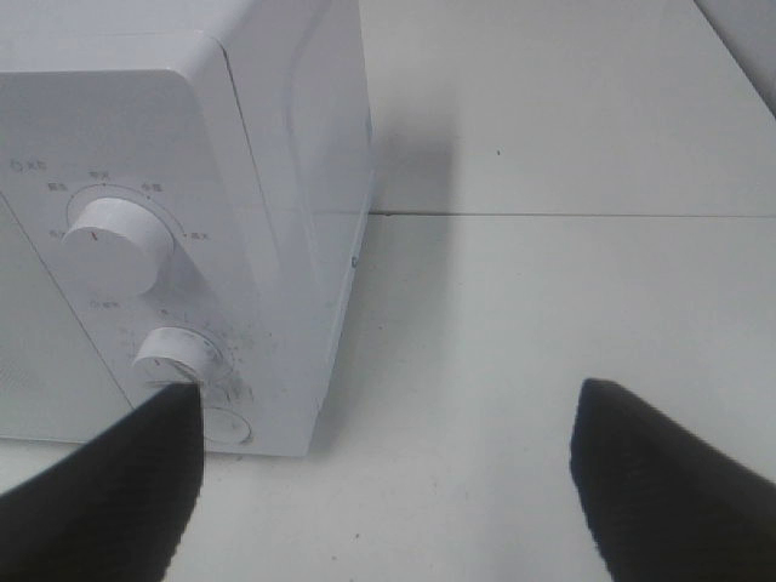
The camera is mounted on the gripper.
What is the lateral distance, with direction, from the gripper tips to the microwave at column 273, row 243 in centimetres? Round it. -> 5 centimeters to the left
how much further forward from the gripper tips to the microwave at column 273, row 243
Report lengths in centimetres. Round it. -> 16 centimeters
